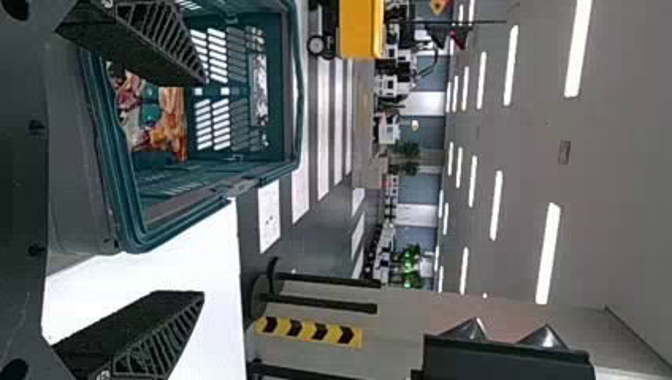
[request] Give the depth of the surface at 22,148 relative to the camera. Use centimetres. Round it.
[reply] 12cm
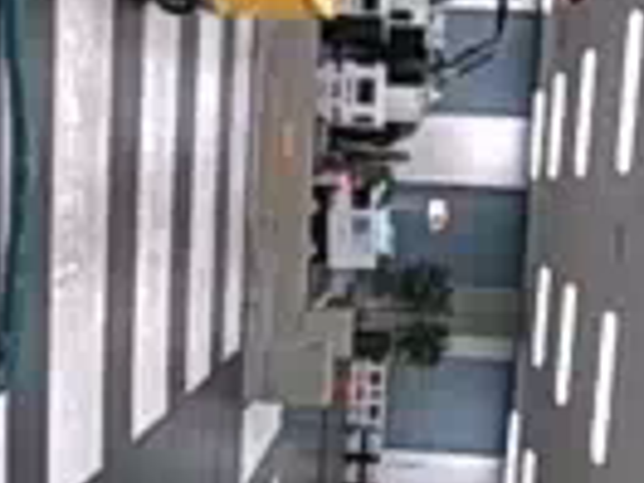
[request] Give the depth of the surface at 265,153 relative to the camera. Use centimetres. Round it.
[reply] 688cm
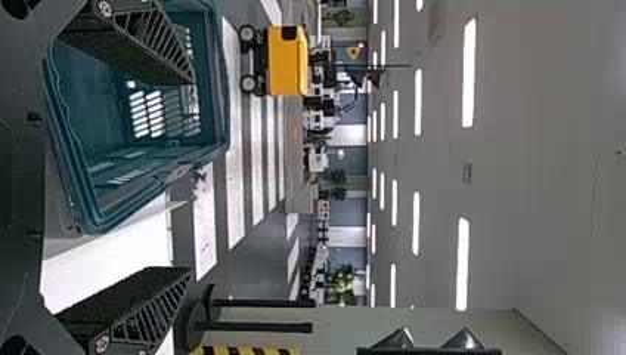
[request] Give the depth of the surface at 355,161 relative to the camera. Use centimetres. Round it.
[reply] 1369cm
